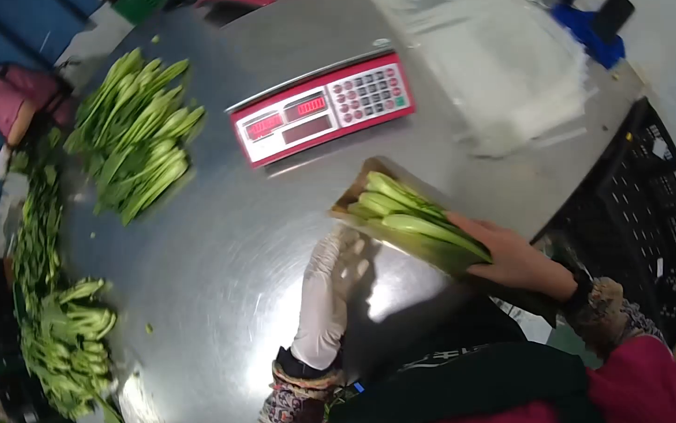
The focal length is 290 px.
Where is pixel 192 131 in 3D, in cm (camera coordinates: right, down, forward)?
(-33.9, -18.3, 58.3)

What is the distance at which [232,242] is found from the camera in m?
0.53

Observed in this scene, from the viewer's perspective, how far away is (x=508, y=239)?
0.30 metres

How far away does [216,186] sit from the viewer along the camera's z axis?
561mm

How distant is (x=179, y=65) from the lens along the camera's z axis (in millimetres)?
570

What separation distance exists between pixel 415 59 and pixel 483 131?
189 mm

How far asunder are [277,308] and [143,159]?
1.397 ft

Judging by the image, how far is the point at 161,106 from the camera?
0.52 metres

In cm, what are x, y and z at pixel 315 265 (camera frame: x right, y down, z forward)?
(-2.6, 6.1, 31.8)

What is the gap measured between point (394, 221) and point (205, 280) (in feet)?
1.28

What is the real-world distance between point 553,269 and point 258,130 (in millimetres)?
482

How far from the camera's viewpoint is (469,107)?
1.456ft

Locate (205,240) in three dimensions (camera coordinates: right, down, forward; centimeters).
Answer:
(-27.1, 5.8, 53.6)

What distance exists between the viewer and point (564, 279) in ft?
0.82

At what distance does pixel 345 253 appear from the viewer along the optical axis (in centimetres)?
38.4

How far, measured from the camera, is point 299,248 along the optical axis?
500 millimetres
